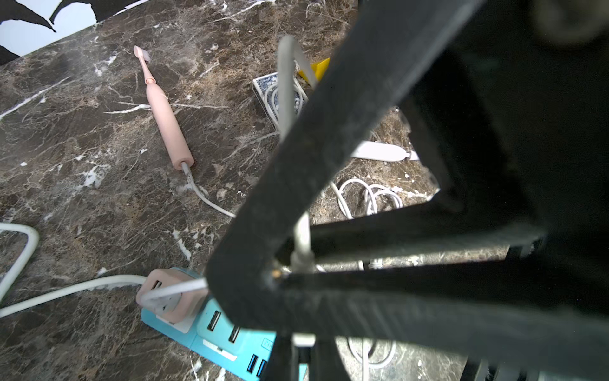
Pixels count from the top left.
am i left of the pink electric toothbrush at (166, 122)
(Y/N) N.
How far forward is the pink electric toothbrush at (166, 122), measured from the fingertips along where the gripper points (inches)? About 9 in, forward only.
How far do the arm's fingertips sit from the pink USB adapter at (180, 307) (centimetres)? The pink USB adapter at (180, 307) is 12 cm away.
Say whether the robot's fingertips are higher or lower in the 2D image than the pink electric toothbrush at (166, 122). In the 2D image, the robot's fingertips appear lower than the pink electric toothbrush at (166, 122).
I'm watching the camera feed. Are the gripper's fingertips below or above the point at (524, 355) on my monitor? The gripper's fingertips appear above the point at (524, 355) in the frame.
